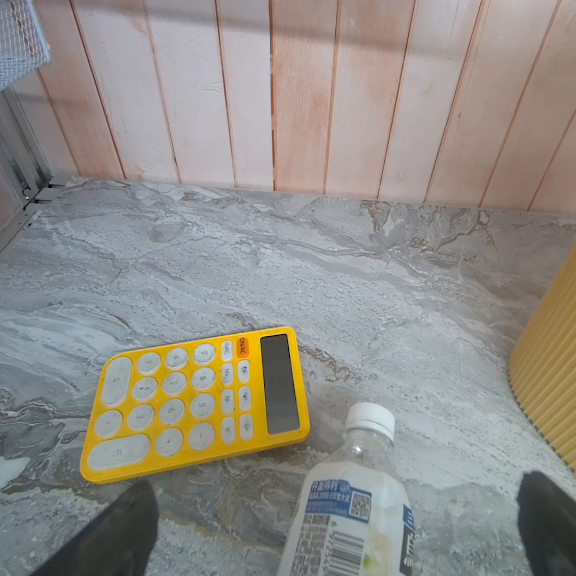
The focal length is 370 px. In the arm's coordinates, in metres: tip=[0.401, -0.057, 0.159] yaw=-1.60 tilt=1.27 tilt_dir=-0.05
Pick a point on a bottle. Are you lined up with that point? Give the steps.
Bottle: at (346, 561)
Spot straight below the gripper: (321, 568)
Error right in the picture ≈ 0.010 m
Error up in the picture ≈ 0.002 m
Picture right, in the arm's axes = (cos(yaw), sin(yaw)) = (cos(-1.60), sin(-1.60)) = (-0.029, -1.000)
Picture up, in the arm's axes = (-sin(yaw), cos(yaw)) = (1.000, -0.029)
Move = error right × picture right + error up × picture up = 0.010 × (-0.029, -1.000) + 0.002 × (1.000, -0.029) = (0.002, -0.010) m
New position = tip + move = (0.401, -0.057) + (0.002, -0.010) = (0.403, -0.067) m
Distance to move = √(0.002² + (-0.010)²) = 0.010 m
Lined up (within 0.02 m)? 0.010 < 0.02, so yes
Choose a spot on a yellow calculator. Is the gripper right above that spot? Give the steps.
Yellow calculator: at (193, 402)
Spot straight below the gripper: (321, 568)
Error right in the picture ≈ -0.086 m
Error up in the picture ≈ 0.090 m
Picture right, in the arm's axes = (cos(yaw), sin(yaw)) = (cos(-1.60), sin(-1.60)) = (-0.029, -1.000)
Picture up, in the arm's axes = (-sin(yaw), cos(yaw)) = (1.000, -0.029)
Move = error right × picture right + error up × picture up = -0.086 × (-0.029, -1.000) + 0.090 × (1.000, -0.029) = (0.092, 0.083) m
New position = tip + move = (0.401, -0.057) + (0.092, 0.083) = (0.493, 0.026) m
Distance to move = √(0.092² + 0.083²) = 0.124 m
Lined up (within 0.02 m)? 0.124 ≥ 0.02, so no
